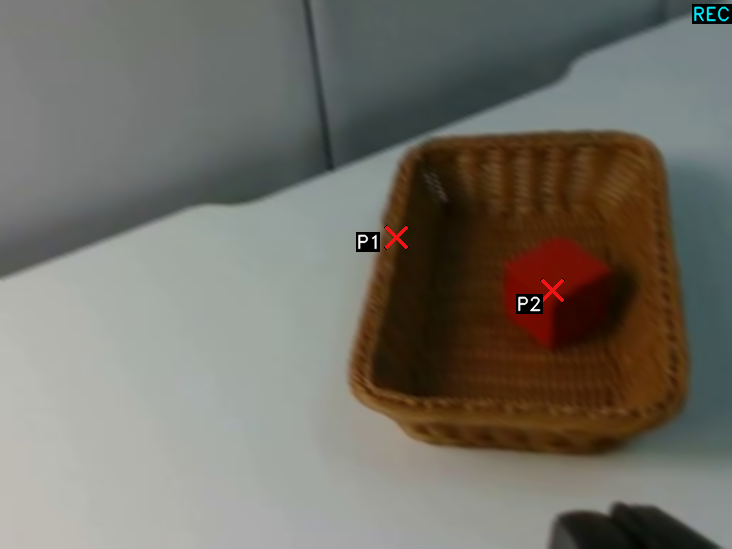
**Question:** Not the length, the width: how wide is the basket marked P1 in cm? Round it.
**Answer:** About 20 centimetres

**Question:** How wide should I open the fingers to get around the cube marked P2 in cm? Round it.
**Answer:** About 8 centimetres

